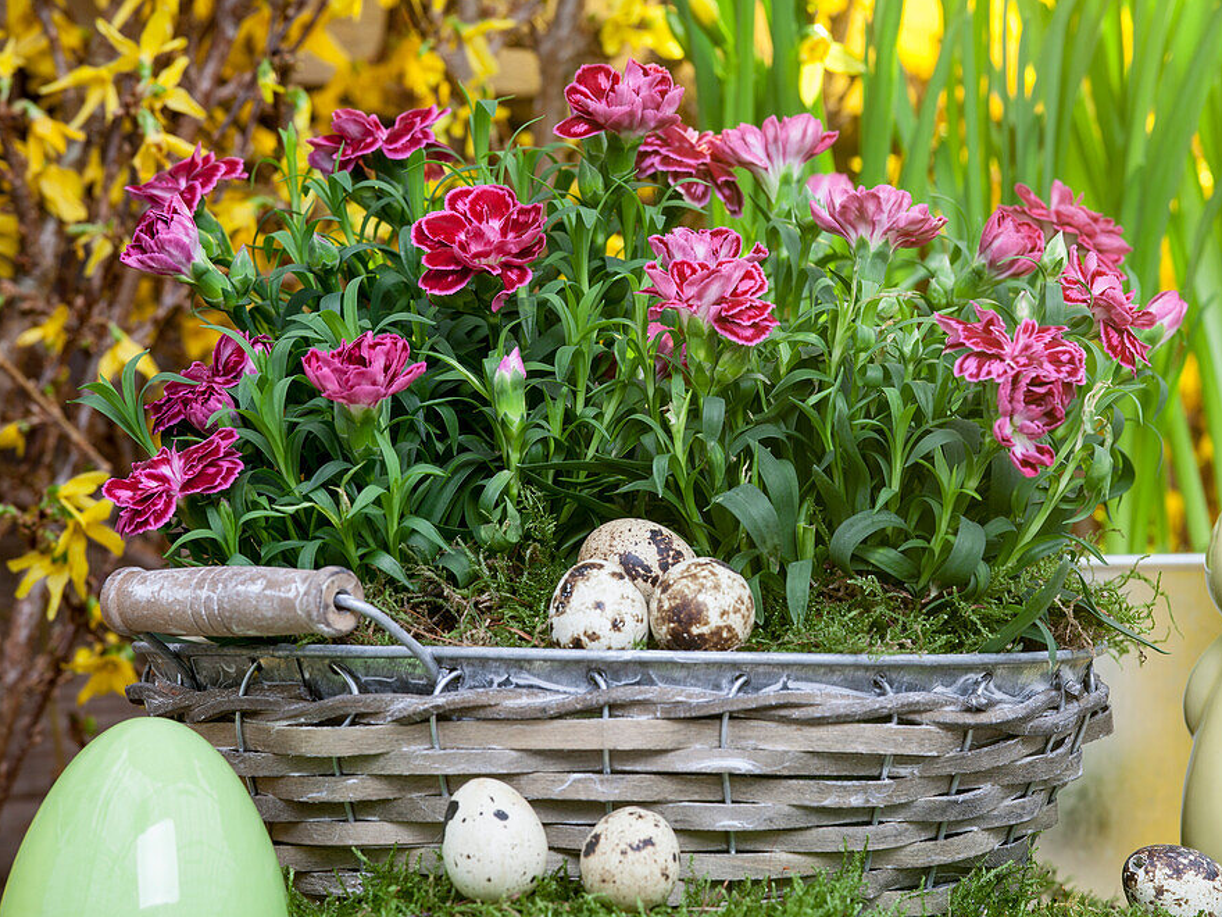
Between the green ceramic egg at (140, 862) and the wicker basket at (647, 748), the distance is 13.1 centimetres.
The estimated length of the wicker basket is 25.7 centimetres.
The object referred to as the wooden handle grip is roughly 6.7 centimetres long.
